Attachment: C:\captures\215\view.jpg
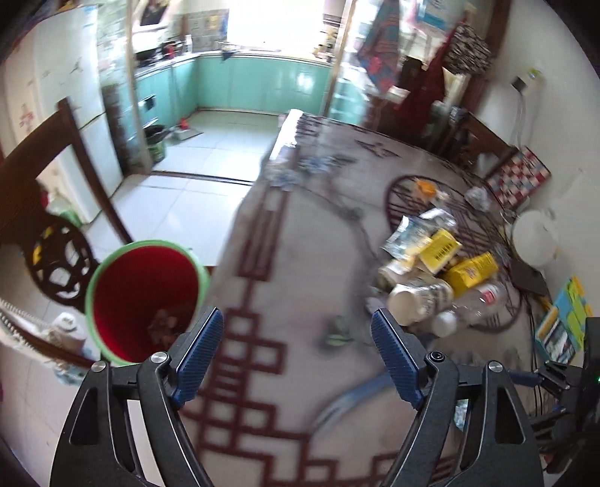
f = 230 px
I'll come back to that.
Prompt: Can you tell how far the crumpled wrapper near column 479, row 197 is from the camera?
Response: 47.5 centimetres

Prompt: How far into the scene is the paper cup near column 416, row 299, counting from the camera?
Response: 24.4 centimetres

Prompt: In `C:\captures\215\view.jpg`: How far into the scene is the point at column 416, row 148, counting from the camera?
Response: 66.3 centimetres

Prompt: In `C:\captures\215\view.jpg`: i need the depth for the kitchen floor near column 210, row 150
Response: 175.7 centimetres

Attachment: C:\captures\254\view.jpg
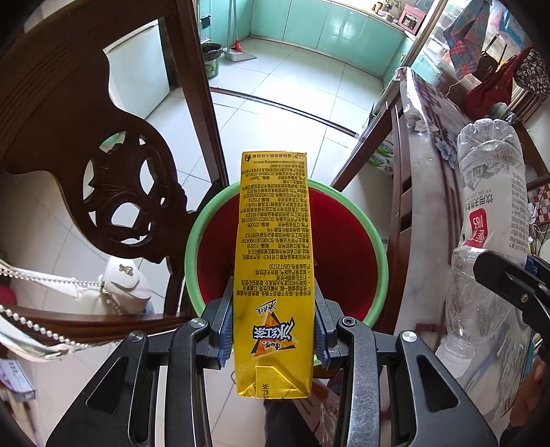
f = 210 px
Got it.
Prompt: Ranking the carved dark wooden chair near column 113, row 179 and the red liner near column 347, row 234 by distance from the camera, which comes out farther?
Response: The red liner

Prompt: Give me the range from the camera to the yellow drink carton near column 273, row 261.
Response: 9.4 centimetres

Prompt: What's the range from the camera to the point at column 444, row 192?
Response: 21.6 centimetres

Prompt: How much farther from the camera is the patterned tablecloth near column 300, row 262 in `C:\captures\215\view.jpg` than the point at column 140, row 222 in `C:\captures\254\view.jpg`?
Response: 6.5 centimetres

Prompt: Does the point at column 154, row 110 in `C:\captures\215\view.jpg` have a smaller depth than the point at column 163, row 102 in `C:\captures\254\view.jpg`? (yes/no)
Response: No

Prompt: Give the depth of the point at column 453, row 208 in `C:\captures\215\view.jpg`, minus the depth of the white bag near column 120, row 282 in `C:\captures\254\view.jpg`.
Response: 23.0 centimetres

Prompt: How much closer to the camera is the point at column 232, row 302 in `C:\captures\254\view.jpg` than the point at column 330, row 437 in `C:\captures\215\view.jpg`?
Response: 8.3 centimetres

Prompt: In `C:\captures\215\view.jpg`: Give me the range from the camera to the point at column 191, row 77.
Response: 185.6 centimetres

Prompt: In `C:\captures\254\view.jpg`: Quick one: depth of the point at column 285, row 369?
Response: 8.1 centimetres

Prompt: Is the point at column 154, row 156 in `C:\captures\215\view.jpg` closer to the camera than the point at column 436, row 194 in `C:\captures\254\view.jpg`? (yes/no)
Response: No

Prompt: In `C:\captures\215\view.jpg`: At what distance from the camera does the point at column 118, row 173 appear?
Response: 131.7 centimetres

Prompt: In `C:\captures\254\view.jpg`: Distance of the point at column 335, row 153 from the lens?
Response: 118.8 centimetres

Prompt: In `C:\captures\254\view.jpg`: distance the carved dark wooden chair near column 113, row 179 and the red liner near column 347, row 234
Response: 31.2 centimetres

